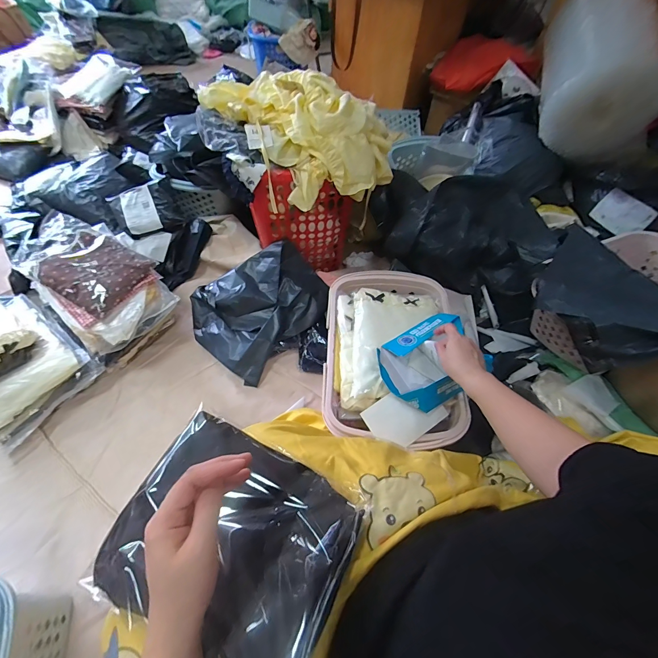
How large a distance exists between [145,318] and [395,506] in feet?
2.606

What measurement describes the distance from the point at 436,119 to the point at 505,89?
29.2cm

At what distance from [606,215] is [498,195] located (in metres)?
0.347

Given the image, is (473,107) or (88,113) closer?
(473,107)

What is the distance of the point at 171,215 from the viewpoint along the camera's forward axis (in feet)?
3.531

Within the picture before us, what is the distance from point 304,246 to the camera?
103.2 cm

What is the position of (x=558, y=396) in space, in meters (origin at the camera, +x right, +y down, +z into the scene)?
(0.562, 0.165, 0.799)

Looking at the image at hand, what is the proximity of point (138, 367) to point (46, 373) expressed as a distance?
20.2cm

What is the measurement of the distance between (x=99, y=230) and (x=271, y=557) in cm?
100.1

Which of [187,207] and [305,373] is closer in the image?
[305,373]

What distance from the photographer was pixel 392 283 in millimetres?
852

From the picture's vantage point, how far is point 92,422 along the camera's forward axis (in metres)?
0.851

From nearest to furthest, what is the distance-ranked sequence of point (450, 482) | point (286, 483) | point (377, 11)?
point (286, 483)
point (450, 482)
point (377, 11)

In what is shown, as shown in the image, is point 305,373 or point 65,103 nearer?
point 305,373

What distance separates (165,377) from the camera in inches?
36.28

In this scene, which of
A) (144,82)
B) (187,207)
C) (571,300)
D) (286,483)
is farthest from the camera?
(144,82)

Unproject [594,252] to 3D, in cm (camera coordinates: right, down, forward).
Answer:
(68.1, -19.6, 83.6)

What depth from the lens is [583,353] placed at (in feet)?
2.517

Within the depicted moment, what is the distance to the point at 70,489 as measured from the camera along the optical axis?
0.758 meters

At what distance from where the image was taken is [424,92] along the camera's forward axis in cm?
147.1

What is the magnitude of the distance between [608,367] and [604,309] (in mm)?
140

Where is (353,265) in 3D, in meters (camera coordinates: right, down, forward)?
(0.089, -0.229, 1.176)

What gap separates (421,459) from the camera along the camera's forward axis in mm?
510
